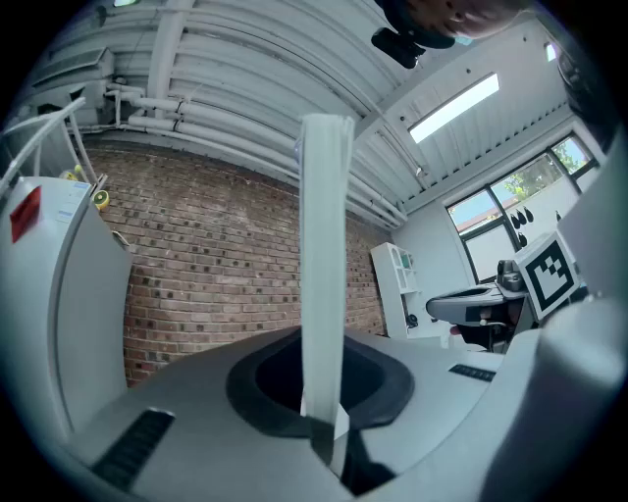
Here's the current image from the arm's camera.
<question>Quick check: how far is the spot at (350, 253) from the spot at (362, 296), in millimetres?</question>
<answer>About 518 mm apart.</answer>
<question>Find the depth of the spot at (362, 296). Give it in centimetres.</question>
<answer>Around 156.7 cm.</answer>
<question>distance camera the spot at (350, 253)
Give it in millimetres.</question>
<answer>It's roughly 1728 mm from the lens.</answer>
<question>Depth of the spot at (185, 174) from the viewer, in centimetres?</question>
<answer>Around 90.2 cm.</answer>
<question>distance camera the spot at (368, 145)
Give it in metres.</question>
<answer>Roughly 1.539 m.</answer>
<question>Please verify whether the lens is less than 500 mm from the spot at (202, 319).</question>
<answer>No.</answer>
